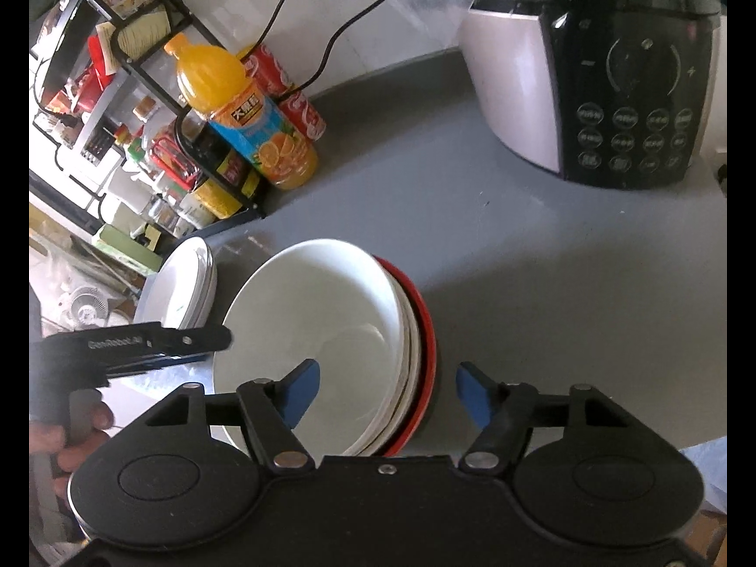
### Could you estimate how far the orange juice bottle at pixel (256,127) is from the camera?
roughly 35.0 centimetres

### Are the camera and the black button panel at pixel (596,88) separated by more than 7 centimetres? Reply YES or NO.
YES

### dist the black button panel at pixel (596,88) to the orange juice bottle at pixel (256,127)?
roughly 36.8 centimetres

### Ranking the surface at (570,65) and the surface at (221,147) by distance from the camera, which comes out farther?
the surface at (221,147)

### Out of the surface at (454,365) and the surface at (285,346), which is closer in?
the surface at (285,346)

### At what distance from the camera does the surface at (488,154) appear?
roughly 32.7 centimetres

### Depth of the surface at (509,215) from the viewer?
roughly 28.5 centimetres

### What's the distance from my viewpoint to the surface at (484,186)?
roughly 31.1 centimetres

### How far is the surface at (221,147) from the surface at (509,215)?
roughly 39.5 centimetres

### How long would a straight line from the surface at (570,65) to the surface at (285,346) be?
roughly 26.5 centimetres

